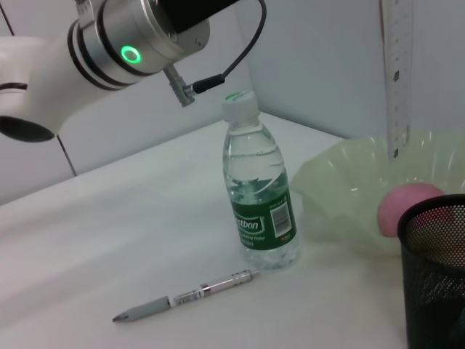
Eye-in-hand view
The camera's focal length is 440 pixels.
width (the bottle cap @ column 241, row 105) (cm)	3.0
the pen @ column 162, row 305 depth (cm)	42.3
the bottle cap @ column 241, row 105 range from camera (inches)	14.8
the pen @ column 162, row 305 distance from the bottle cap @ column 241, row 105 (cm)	20.4
